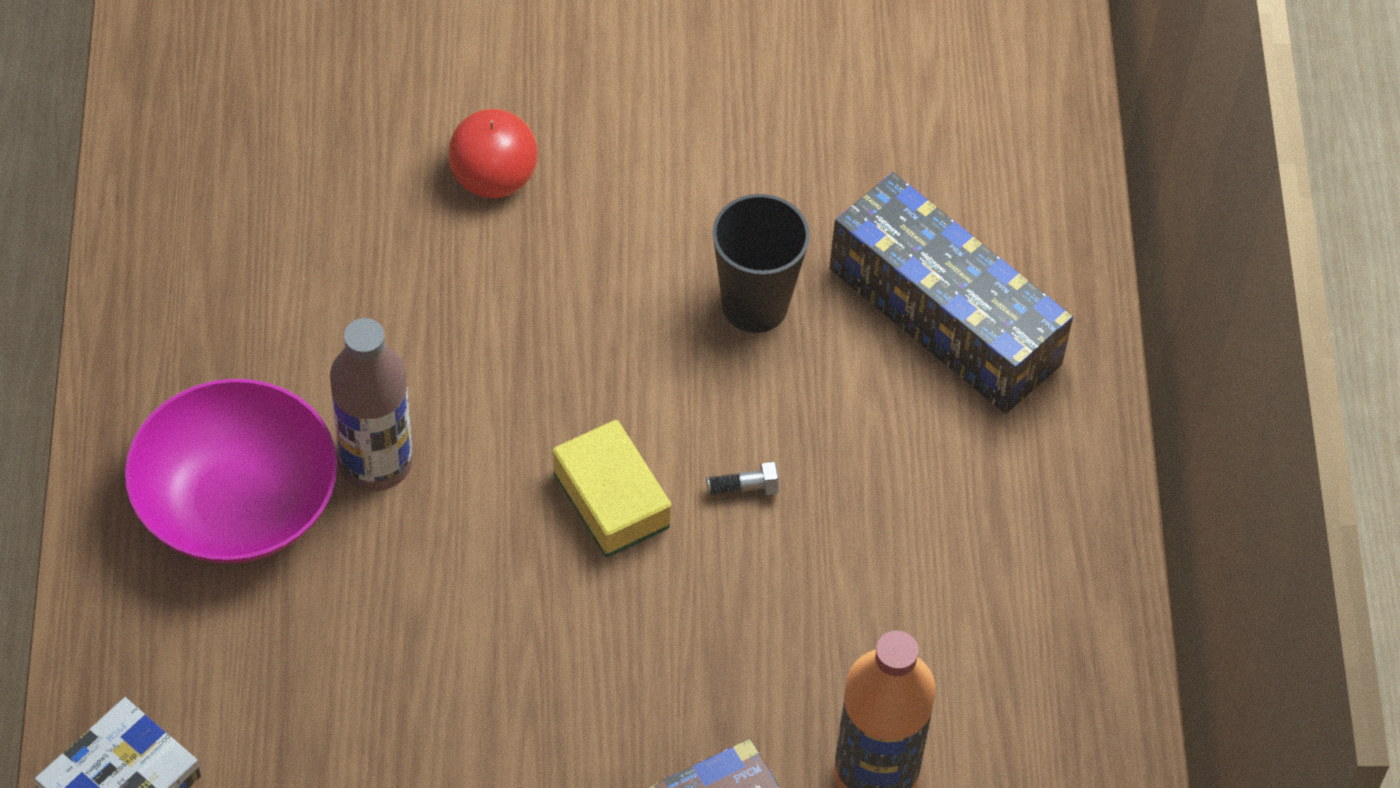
Along the viewing direction, how far away is the bottle at (371,409) in m? Return JSON.
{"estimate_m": 2.61}
What's the as-the-crow-flies distance from the bottle at (371,409) to the box at (949,292) in m? Return JSON.
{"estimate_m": 0.48}
Report the depth value at the bolt at (746,481). Use m. Return JSON.
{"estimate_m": 2.70}
Can you tell how far the box at (949,292) is from the camera in m? Return JSON.
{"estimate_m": 2.74}
Find the distance between the spot at pixel (316,473) and the camera. Use m. Return JSON.
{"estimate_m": 2.69}
